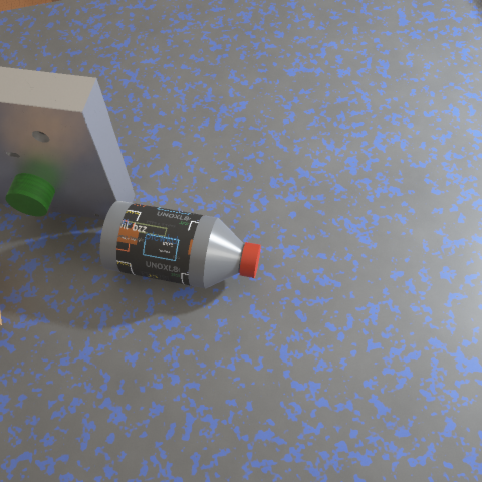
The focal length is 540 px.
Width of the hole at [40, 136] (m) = 0.014
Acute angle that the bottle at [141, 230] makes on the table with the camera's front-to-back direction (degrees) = 77
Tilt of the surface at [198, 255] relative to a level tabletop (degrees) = 33
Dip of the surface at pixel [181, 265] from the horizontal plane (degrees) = 55
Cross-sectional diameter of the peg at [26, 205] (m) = 0.039
